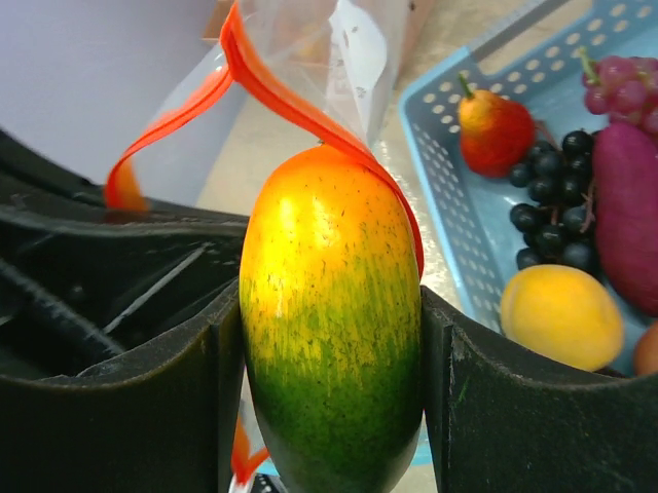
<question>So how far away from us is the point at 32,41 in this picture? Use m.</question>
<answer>Maybe 0.488 metres.</answer>
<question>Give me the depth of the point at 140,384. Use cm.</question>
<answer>It's about 6.5 centimetres away.</answer>
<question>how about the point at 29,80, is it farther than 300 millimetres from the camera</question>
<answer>Yep</answer>
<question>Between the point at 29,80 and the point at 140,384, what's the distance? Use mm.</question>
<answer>~607 millimetres</answer>
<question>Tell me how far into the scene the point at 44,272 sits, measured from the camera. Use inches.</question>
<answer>The depth is 5.4 inches.</answer>
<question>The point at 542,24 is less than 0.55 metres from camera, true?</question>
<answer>Yep</answer>
